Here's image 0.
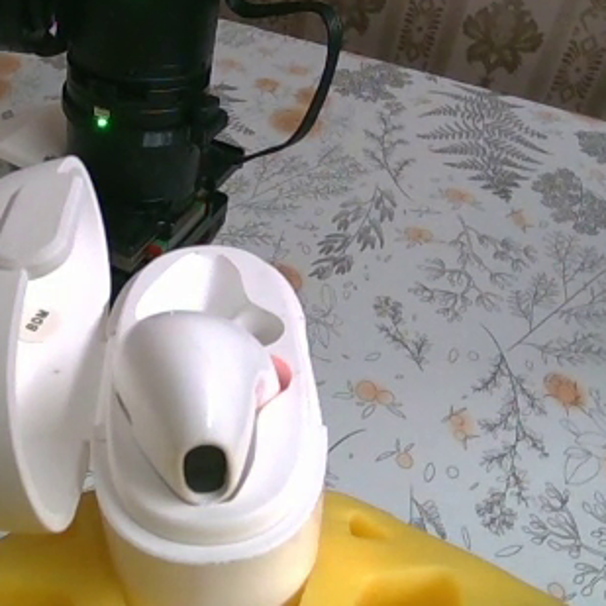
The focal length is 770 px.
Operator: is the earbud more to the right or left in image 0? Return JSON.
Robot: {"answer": "left"}
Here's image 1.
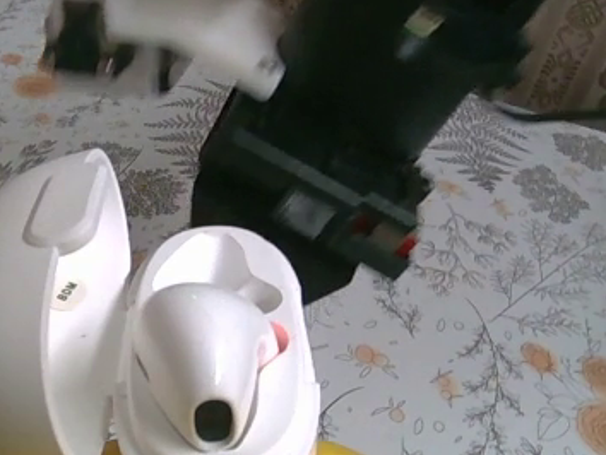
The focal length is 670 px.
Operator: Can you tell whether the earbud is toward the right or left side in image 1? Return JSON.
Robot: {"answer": "left"}
